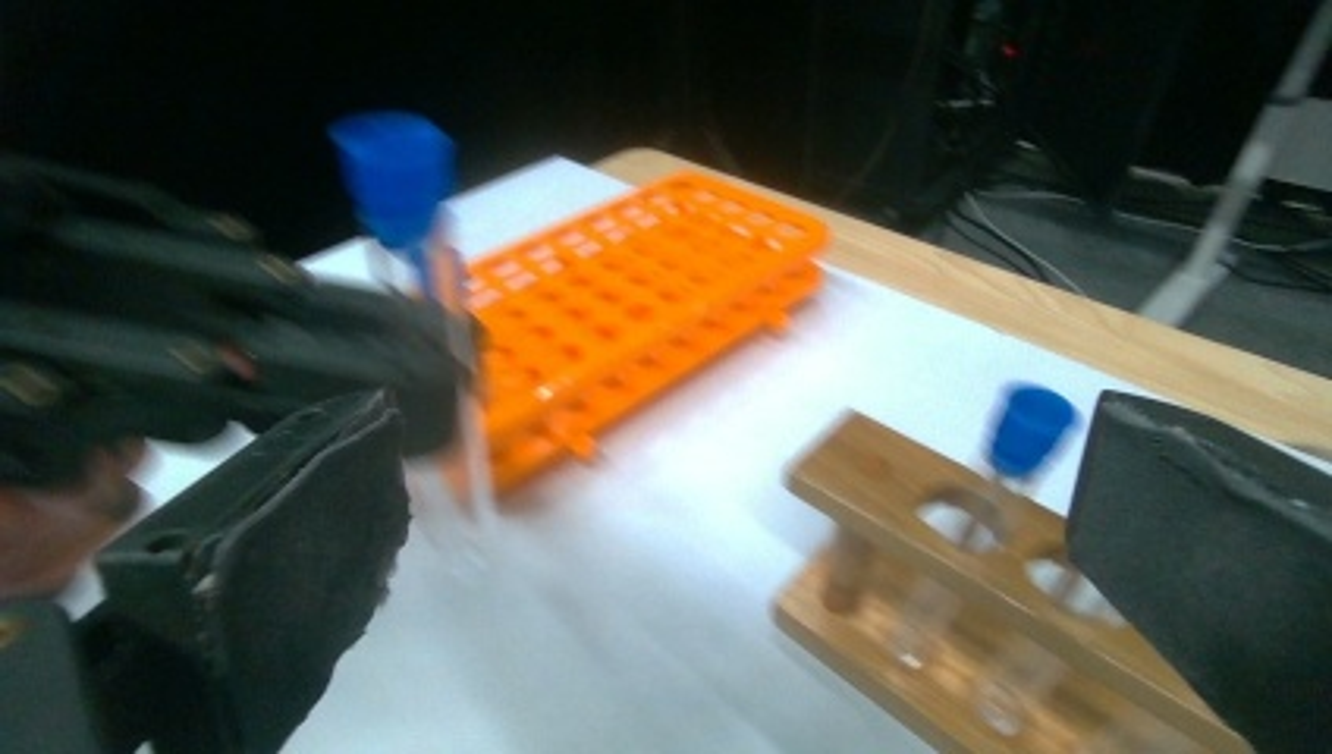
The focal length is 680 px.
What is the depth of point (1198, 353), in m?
0.382
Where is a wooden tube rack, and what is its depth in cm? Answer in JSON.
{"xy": [868, 479], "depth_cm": 19.2}
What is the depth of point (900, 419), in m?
0.329
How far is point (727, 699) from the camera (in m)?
0.232
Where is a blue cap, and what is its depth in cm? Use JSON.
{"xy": [1038, 416], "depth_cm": 15.3}
